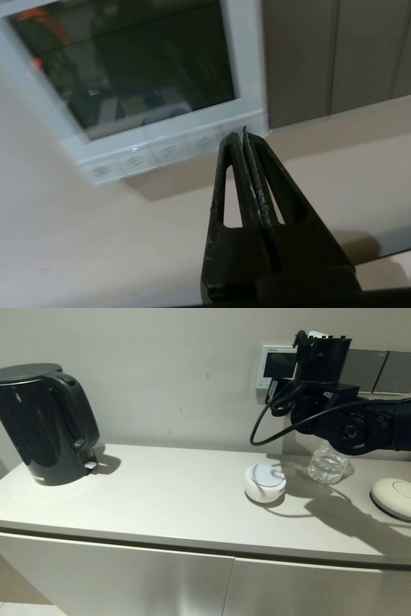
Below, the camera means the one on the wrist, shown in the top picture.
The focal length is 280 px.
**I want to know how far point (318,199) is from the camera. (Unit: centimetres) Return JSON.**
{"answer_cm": 21}

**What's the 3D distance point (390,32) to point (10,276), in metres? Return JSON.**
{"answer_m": 0.31}

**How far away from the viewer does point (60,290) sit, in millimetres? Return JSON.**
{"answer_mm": 249}

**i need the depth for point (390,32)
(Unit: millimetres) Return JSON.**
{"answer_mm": 121}

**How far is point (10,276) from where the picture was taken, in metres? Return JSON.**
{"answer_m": 0.22}

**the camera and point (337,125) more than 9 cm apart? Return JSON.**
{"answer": true}

